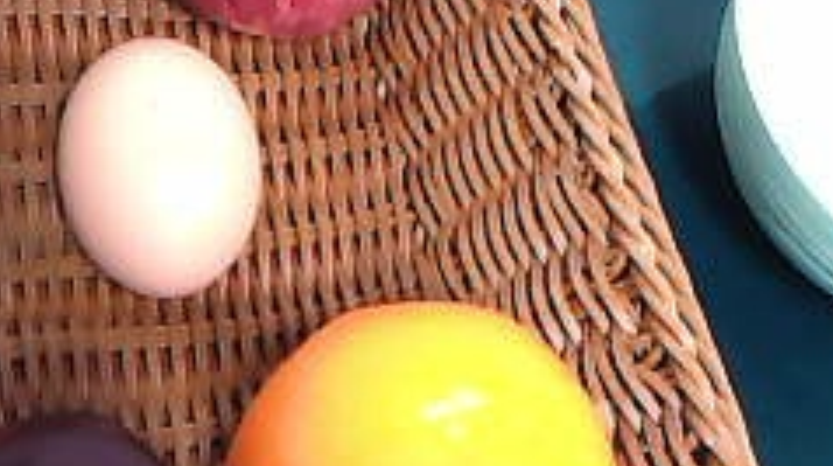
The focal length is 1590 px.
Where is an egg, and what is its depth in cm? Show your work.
Pixel: (152, 134)
Edges: (159, 40), (159, 296)
Size in pixels = 296 - 40 = 256 px
Physical size: about 5.8 cm
Depth = focal length * physical size / size in pixels = 1590 * 5.8 / 256 = 36.0 cm
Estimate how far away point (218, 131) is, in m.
0.343
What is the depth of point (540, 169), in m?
0.367
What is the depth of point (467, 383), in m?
0.306
